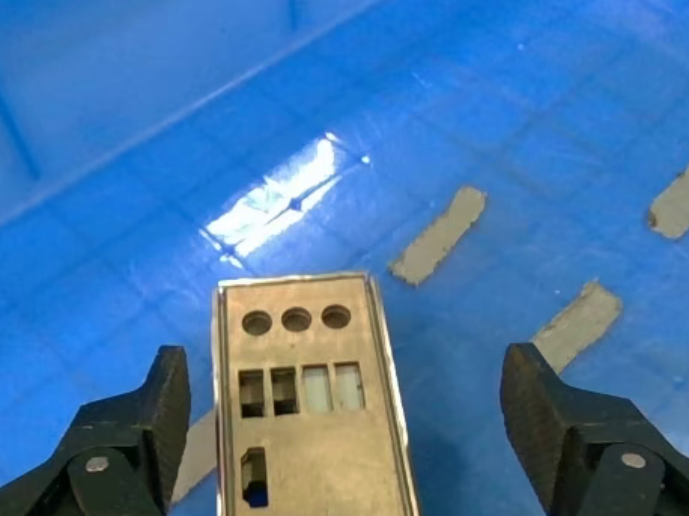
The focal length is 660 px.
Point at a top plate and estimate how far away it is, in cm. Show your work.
Location: (309, 468)
Edges: (218, 470), (407, 458)
Apparent size = sqrt((407 - 218)^2 + (470 - 458)^2) = 189 px
Real size: about 4.4 cm
Depth = focal length * real size / apparent size = 660 * 4.4 / 189 = 15.4 cm
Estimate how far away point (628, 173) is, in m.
0.218
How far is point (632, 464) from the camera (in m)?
0.111
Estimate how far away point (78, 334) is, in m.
0.192
